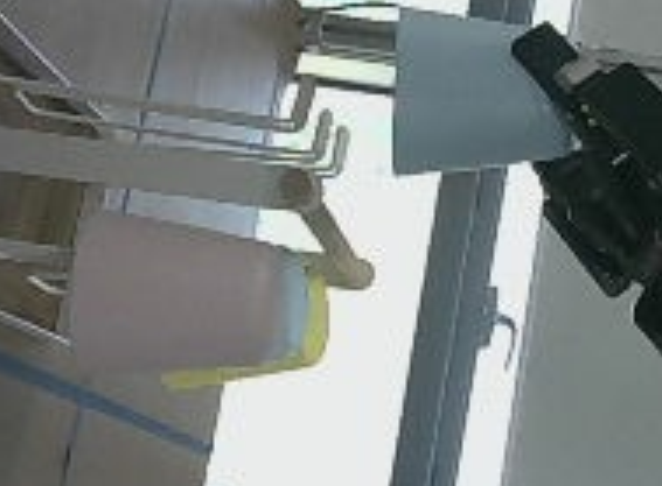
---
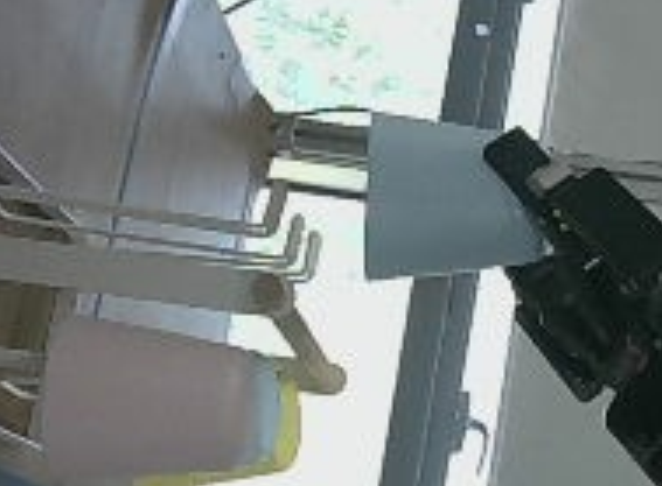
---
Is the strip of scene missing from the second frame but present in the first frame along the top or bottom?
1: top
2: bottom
2
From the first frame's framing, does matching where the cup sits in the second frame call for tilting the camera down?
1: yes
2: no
2
